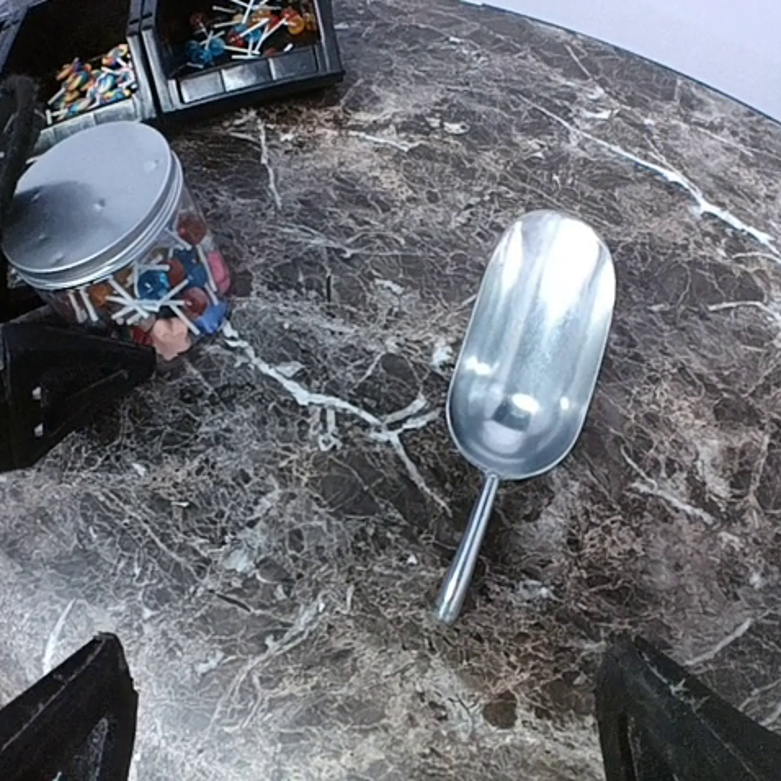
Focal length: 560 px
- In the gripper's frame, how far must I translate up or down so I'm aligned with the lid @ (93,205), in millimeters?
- up 68 millimeters
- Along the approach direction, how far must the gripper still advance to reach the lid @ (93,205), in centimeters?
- 14.9 centimeters
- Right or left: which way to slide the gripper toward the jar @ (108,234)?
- left
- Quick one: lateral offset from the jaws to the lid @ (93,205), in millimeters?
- left 109 millimeters
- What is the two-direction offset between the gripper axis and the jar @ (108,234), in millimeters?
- left 97 millimeters and up 58 millimeters
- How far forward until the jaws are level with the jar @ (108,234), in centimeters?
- 13.6 centimeters
